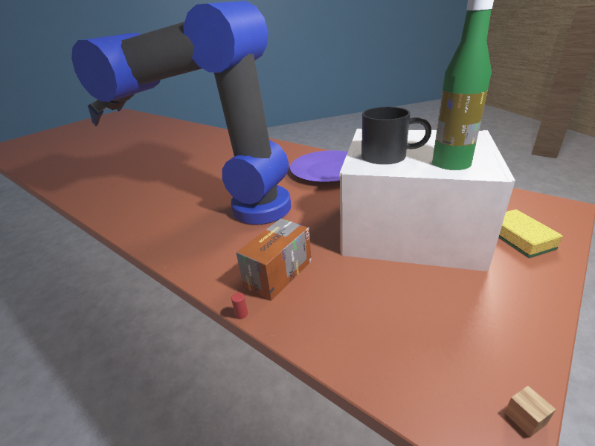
From where this photo was taken, how far away is the block at (529, 411) (cm)? Leave out the unit. 36.0
Check whether the sponge at (528, 234) lies at a greater depth than the cylinder at (239, 305). Yes.
Length of the straight line joining the cylinder at (239, 305) and the mug at (389, 134) (cm)? Leave out the unit. 35.5
